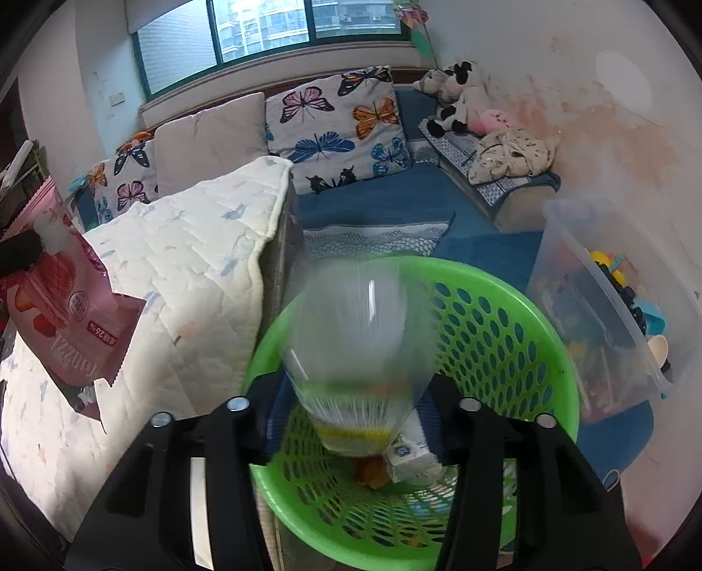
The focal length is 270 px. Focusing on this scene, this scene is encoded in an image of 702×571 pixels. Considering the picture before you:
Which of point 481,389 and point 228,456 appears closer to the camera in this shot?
point 228,456

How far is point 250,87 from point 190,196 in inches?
58.79

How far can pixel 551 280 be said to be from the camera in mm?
438

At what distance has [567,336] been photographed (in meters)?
0.401

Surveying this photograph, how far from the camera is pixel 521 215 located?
0.683m

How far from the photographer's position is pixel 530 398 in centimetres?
20.3

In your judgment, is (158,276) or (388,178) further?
(388,178)

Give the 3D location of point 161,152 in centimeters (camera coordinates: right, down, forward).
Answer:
(-87.9, -60.1, 90.1)

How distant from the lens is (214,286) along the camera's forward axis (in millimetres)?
269

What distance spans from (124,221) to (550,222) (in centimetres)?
90.0

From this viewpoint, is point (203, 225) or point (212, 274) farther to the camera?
point (203, 225)

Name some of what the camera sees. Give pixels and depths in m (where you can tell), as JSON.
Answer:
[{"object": "white quilt", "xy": [184, 281], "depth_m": 0.282}, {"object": "small white carton", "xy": [410, 460]}, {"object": "green perforated basket", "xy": [504, 333], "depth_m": 0.240}, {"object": "clear plastic bottle", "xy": [355, 346]}]

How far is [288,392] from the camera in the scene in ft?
0.297

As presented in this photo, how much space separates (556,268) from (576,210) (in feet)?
0.577

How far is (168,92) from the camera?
1229mm

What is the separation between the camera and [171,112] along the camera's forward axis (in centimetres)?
133.3

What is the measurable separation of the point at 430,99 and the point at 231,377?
4.243 ft

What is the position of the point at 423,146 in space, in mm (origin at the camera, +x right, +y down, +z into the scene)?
(325, -630, 1101)
